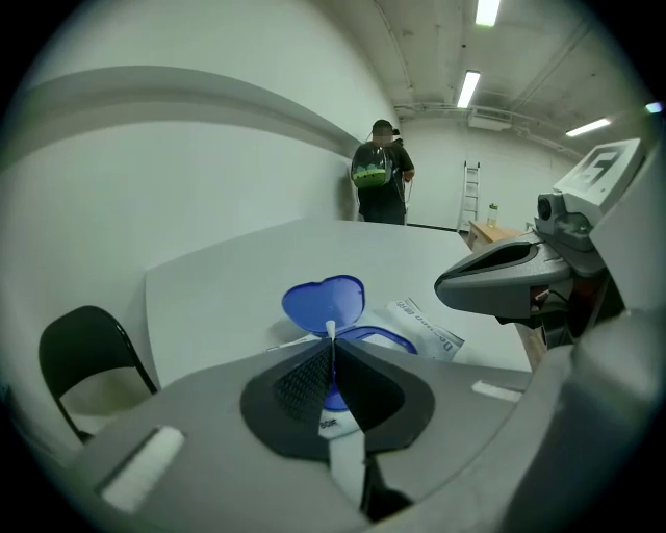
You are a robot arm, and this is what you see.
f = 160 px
which nearer point (308, 184) vs point (449, 161) = point (308, 184)
point (458, 209) range from camera (cm) = 309.8
depth to point (188, 218) (cm) = 48.2
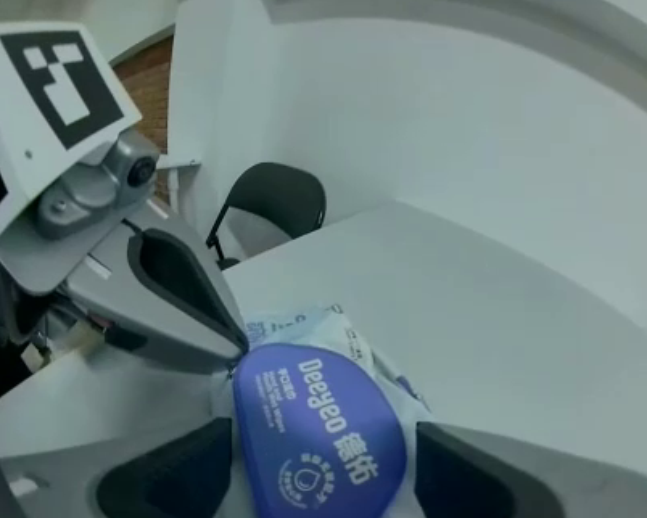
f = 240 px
which nearer point (322, 354) vs point (350, 454) = point (350, 454)
point (298, 123) range from camera (cm) = 84.0
depth to point (461, 180) (cm) = 64.4
